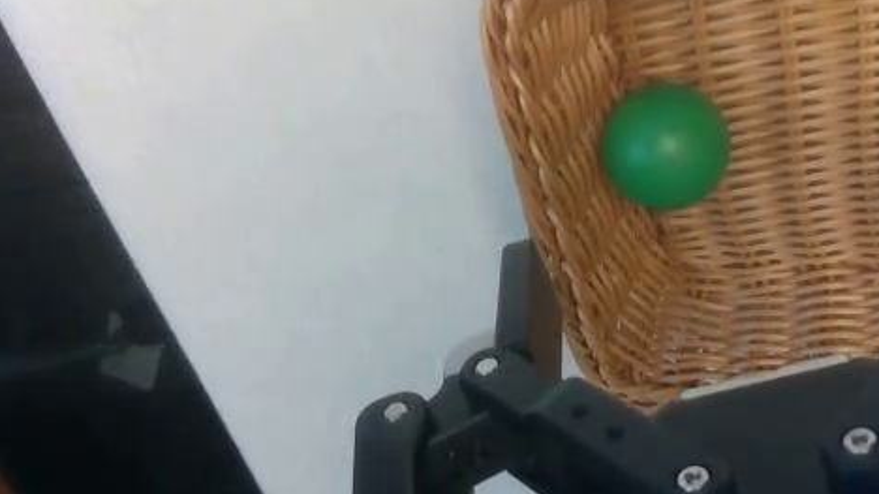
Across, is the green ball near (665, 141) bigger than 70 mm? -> Nope.
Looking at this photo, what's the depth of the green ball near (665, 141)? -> 394 mm.
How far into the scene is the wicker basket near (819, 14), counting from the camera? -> 387 mm.
